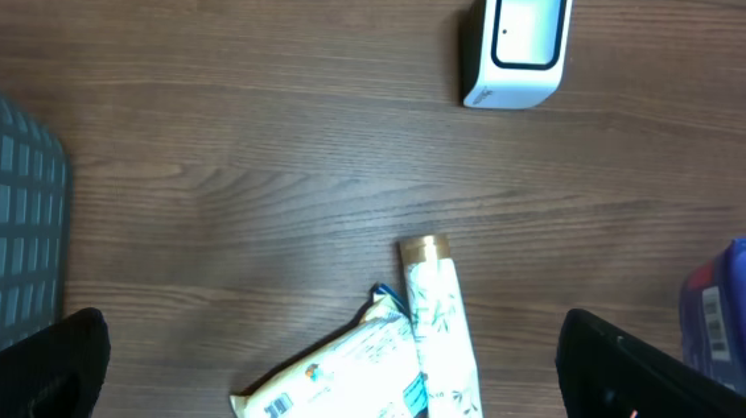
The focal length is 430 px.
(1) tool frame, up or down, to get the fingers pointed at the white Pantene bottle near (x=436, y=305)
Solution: down
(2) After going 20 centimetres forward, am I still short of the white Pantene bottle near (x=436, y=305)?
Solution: yes
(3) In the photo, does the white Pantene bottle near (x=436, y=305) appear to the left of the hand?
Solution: no
